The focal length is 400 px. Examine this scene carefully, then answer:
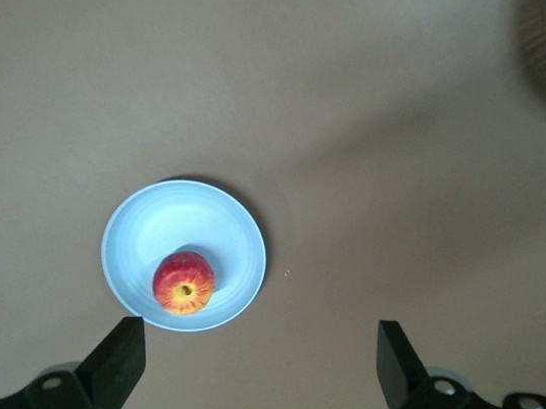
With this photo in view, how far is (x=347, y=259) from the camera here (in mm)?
520

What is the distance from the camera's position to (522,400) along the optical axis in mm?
98

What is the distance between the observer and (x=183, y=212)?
49.4 centimetres

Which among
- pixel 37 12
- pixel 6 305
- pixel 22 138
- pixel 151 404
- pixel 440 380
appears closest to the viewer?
pixel 440 380

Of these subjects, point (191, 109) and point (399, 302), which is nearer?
point (191, 109)

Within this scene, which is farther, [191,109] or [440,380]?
[191,109]

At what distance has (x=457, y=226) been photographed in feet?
1.670

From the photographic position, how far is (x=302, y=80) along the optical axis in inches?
18.07

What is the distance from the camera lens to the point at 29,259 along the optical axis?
20.30 inches

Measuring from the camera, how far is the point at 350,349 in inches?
21.88

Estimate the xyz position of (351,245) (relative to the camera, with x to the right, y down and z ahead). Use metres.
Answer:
(0.103, 0.053, 0.514)

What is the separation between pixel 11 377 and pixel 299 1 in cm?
62.3

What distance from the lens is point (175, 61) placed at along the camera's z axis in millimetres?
453

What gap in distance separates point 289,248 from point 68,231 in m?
0.279

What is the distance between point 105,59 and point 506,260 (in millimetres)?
566

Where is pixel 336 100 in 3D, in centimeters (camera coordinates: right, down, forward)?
(7.5, -12.4, 46.6)

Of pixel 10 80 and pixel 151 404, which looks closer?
pixel 10 80

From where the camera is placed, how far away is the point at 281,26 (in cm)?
44.3

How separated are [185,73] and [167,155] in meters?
0.098

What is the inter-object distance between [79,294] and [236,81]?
0.344 meters

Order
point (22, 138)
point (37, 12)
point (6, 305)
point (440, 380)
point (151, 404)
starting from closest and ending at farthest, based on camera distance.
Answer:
point (440, 380), point (37, 12), point (22, 138), point (6, 305), point (151, 404)

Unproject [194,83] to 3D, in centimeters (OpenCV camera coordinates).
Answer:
(-9.1, -14.1, 45.9)

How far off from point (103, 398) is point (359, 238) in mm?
424
